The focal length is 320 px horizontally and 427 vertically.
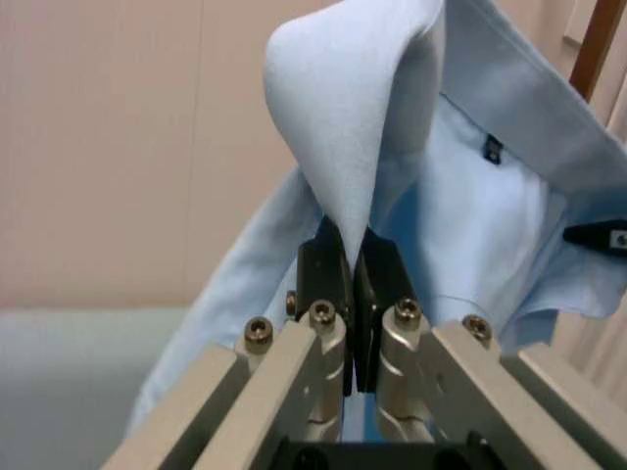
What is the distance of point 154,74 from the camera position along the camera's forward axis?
1.686ft

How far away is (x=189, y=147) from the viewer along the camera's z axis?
1.859 ft

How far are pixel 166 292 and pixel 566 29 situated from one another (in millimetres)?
928

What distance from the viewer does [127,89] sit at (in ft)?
1.67

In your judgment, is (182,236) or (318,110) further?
(182,236)

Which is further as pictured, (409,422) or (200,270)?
(200,270)

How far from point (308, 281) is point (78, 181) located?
1.869 feet

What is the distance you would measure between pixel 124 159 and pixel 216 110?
163mm

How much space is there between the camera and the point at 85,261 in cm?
56.4

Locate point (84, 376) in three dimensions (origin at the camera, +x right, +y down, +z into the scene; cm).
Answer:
(-33.7, 15.6, 47.6)

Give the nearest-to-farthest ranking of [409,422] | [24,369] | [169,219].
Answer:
[409,422], [24,369], [169,219]

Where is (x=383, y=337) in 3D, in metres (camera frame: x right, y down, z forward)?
(0.021, 0.022, 0.093)

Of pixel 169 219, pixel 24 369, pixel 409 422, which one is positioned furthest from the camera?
pixel 169 219

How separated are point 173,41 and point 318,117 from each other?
1.631 feet

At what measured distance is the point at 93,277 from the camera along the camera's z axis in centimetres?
57.6

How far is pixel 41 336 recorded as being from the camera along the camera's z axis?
0.44m

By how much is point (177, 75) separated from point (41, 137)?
0.21 metres

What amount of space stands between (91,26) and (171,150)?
16.8 cm

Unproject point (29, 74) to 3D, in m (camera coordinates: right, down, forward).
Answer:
(-0.405, -0.175, 0.461)

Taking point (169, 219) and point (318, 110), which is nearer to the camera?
point (318, 110)

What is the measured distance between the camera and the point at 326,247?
0.12m

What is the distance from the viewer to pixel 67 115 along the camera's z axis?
0.49 meters

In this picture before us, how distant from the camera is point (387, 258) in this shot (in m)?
0.11
